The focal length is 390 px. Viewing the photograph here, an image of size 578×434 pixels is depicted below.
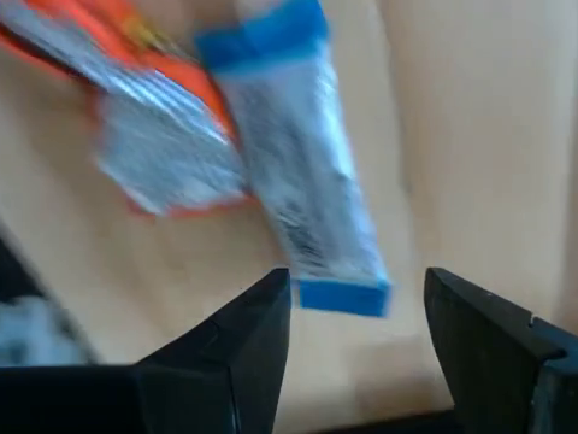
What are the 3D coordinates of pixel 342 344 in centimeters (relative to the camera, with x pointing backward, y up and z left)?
(-15.8, -5.2, -2.2)

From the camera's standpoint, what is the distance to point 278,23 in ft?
0.291

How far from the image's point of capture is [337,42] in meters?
0.103

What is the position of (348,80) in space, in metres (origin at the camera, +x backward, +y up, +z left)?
(-0.107, 0.038, -0.017)

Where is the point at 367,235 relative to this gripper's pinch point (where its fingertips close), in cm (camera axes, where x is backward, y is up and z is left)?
(-0.2, 1.4, -0.1)

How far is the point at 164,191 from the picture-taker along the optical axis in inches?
4.27

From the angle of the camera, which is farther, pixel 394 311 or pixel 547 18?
pixel 394 311

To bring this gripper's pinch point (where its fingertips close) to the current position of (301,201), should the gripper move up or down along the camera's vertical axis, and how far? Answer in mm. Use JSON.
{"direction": "up", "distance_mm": 23}

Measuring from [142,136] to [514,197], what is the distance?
4.41 inches

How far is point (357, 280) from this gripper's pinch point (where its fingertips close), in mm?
11

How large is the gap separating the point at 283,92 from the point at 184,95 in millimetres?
23

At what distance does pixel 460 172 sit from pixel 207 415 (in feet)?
0.332

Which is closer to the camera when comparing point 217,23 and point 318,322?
point 217,23

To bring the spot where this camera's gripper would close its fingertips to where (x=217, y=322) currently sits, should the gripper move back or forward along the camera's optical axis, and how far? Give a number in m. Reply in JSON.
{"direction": "back", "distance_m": 0.033}

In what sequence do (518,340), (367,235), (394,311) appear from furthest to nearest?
(394,311) > (367,235) > (518,340)

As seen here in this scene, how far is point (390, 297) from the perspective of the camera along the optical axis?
144 mm

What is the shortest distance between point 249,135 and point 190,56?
0.029m

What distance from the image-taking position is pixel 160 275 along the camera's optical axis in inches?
5.68

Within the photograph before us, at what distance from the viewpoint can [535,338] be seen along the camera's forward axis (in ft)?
0.205

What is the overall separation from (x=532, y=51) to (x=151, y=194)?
0.363 feet

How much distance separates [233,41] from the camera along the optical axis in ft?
0.309

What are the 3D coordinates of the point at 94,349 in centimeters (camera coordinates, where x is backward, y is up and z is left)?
(-16.4, -5.3, 7.7)

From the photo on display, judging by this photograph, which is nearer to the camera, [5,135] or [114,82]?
[114,82]

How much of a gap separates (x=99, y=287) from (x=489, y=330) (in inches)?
5.19

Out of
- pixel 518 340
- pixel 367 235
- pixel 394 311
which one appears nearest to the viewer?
pixel 518 340

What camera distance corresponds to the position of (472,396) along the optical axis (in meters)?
0.076

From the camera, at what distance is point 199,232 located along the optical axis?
0.134m
